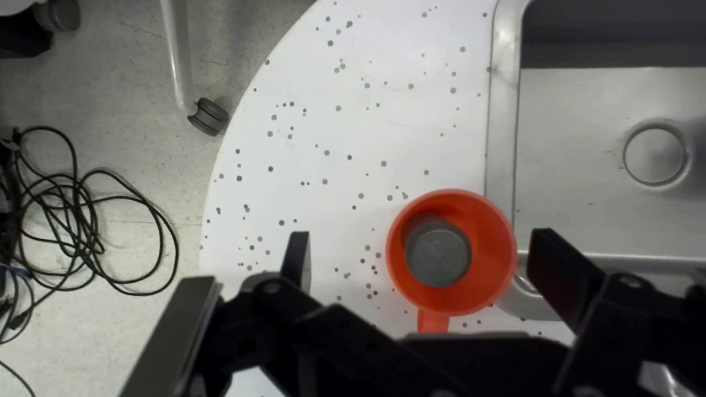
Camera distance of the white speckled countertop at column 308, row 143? 9.1 inches.
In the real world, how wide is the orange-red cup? 2.3 inches.
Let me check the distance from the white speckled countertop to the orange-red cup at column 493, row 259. 4.6 inches.
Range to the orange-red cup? 7.5 inches.
